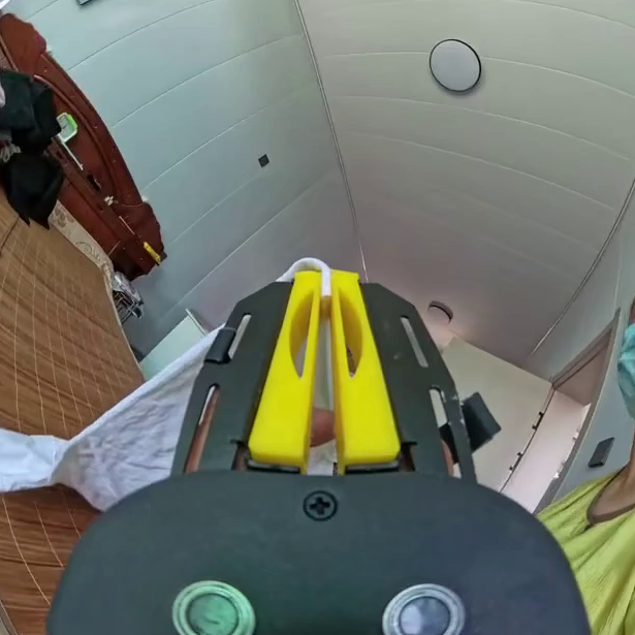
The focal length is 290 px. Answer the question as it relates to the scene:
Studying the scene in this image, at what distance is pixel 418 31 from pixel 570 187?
66.23 inches

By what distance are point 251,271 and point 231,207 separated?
87.0 centimetres

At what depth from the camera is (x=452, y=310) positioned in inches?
160.25

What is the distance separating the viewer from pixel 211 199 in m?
2.608

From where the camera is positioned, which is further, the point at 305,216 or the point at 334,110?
the point at 305,216

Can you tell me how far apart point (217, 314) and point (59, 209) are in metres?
2.161

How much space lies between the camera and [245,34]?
5.903 ft

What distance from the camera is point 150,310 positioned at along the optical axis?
9.021 feet

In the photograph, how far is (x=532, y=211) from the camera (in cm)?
201.2

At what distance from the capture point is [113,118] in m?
1.604

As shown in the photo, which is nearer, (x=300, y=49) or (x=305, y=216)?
(x=300, y=49)

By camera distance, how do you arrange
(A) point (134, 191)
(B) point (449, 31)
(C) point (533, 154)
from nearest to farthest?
1. (B) point (449, 31)
2. (C) point (533, 154)
3. (A) point (134, 191)

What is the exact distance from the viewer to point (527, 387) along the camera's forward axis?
84.47 inches

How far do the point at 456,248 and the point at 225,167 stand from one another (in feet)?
8.761

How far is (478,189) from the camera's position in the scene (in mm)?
2293

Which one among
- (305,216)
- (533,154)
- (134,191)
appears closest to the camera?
(533,154)

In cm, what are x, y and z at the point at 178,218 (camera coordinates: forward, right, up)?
(247.7, -132.4, 90.9)

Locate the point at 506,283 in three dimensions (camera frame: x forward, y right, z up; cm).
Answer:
(287.3, 211.9, 33.3)

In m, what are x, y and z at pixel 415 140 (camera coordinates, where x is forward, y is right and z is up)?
(2.383, 0.952, 1.666)

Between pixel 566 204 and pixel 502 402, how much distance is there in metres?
1.693

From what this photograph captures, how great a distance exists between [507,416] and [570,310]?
135.3 centimetres

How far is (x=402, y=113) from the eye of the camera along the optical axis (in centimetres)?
222.8

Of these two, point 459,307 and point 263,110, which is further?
point 459,307
